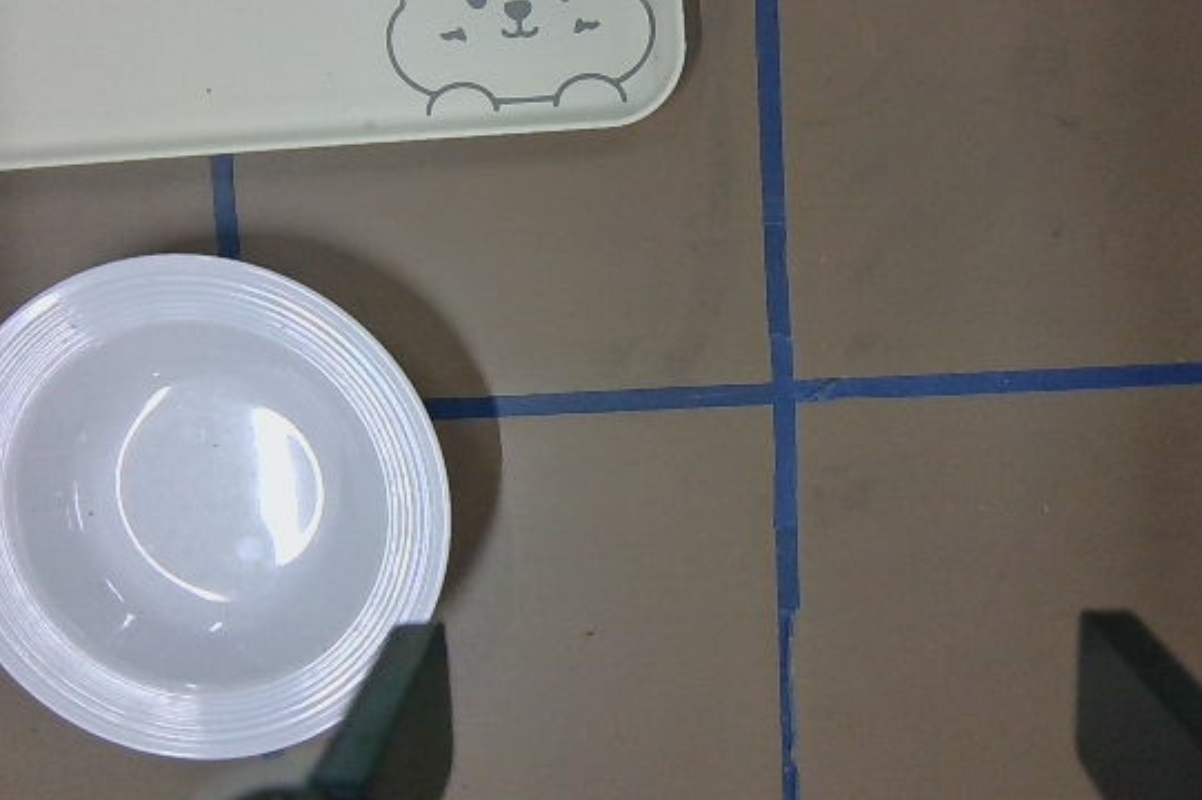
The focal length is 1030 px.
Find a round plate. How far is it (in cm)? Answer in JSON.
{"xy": [209, 483], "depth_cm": 47.1}
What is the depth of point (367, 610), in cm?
46.1
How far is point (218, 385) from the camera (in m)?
0.461
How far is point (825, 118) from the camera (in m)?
0.455
